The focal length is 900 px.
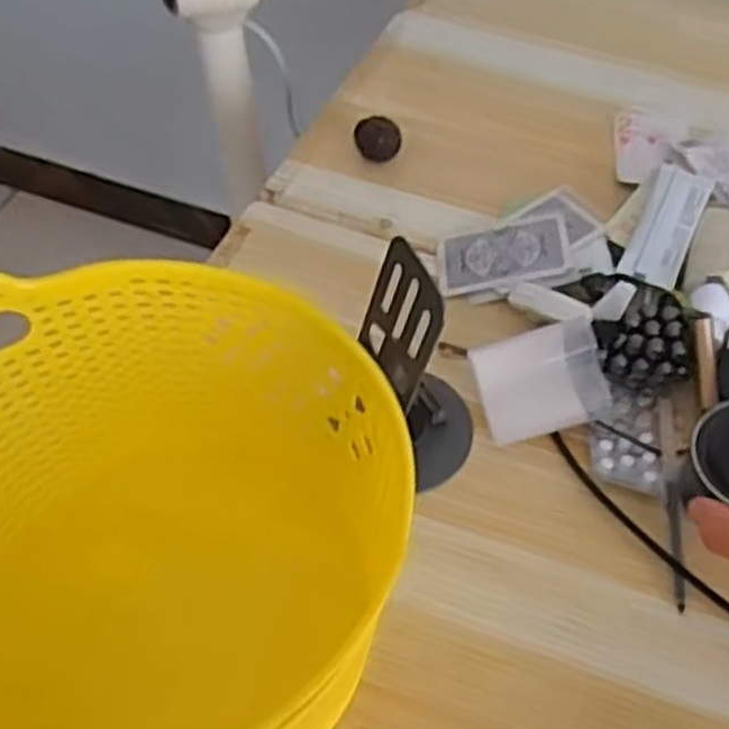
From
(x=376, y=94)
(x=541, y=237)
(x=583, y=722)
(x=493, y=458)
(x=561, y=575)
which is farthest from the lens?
(x=376, y=94)

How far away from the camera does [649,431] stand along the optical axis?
1.643 ft

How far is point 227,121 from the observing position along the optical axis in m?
0.778

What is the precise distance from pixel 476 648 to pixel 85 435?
0.229 m

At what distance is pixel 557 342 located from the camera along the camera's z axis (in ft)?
1.651

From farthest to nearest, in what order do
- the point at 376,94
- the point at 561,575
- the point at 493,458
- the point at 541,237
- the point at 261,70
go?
the point at 261,70
the point at 376,94
the point at 541,237
the point at 493,458
the point at 561,575

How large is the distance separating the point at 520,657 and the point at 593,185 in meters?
0.353

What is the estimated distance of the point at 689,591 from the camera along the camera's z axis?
17.44 inches

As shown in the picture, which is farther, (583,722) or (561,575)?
(561,575)

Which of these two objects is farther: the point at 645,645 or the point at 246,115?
the point at 246,115

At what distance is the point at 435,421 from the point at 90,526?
0.190 metres

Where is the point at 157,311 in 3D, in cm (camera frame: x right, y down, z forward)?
(-9.6, -2.3, 44.5)

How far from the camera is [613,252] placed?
0.567 m

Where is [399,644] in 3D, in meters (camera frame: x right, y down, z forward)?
(0.017, 0.139, 0.437)

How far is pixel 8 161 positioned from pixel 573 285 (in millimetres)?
1029

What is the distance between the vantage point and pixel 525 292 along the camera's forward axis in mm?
560

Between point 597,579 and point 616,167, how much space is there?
33.4cm

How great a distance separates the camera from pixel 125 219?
1381 mm

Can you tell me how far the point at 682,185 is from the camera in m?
0.577

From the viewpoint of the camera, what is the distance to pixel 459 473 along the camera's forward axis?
501mm

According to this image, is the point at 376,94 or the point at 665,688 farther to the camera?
the point at 376,94

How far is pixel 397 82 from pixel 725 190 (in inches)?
9.99

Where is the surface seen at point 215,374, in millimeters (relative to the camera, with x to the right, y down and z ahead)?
(-74, 6, 470)
